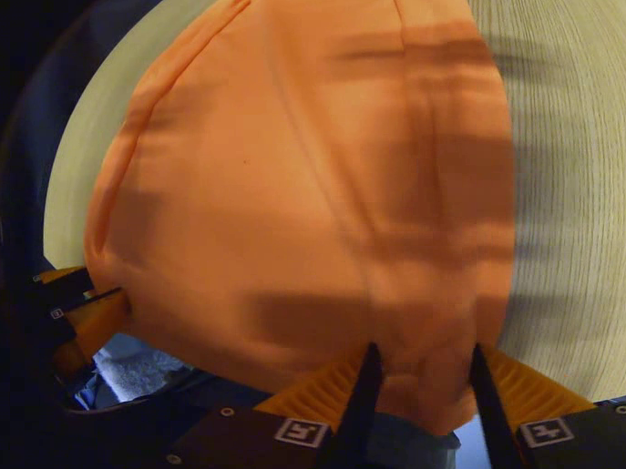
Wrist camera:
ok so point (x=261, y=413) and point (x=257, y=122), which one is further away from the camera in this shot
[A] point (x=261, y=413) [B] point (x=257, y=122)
[B]
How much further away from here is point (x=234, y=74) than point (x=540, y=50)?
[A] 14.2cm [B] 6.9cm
[B]
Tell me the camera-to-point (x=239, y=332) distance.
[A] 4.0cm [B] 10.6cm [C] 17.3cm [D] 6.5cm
[C]
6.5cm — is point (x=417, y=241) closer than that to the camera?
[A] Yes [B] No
[B]
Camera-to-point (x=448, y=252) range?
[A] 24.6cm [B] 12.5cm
[B]
